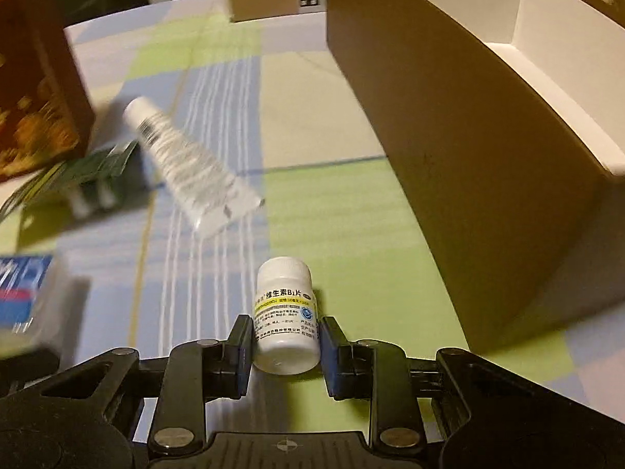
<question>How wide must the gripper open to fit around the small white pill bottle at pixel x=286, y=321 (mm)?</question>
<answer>24 millimetres</answer>
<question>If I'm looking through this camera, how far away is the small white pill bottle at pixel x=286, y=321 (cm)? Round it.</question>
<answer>13 centimetres</answer>
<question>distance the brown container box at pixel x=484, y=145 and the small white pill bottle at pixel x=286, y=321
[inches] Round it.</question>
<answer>4 inches</answer>
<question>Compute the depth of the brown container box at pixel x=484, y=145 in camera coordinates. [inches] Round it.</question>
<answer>5 inches</answer>
